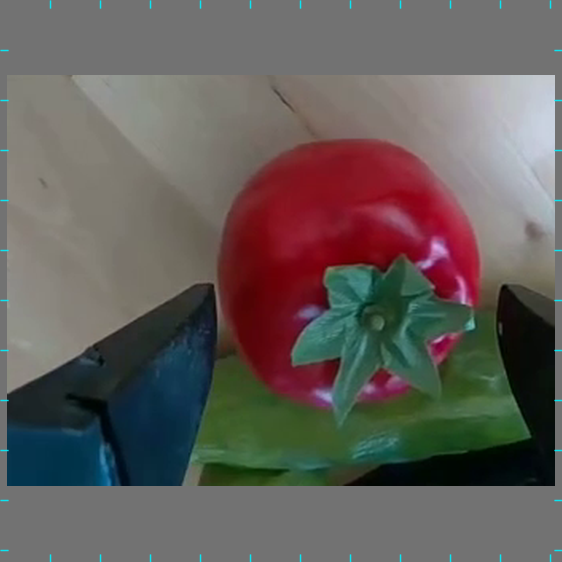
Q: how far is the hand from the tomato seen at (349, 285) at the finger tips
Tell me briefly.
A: It measures 0.007 m.
